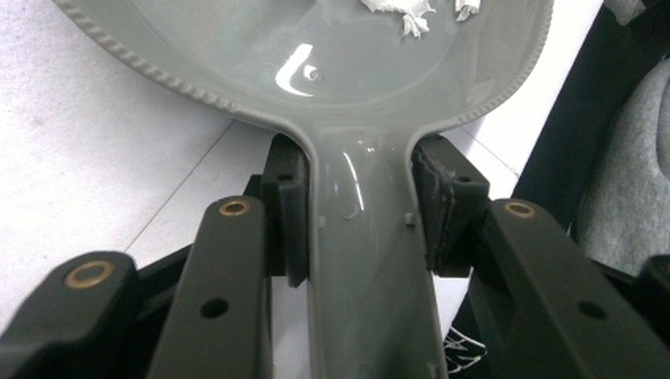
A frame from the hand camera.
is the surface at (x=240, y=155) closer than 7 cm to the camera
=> No
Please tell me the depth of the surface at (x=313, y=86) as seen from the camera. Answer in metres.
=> 0.116 m
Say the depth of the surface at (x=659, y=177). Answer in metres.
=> 0.220 m
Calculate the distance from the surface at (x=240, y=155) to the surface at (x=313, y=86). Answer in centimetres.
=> 3.4 cm
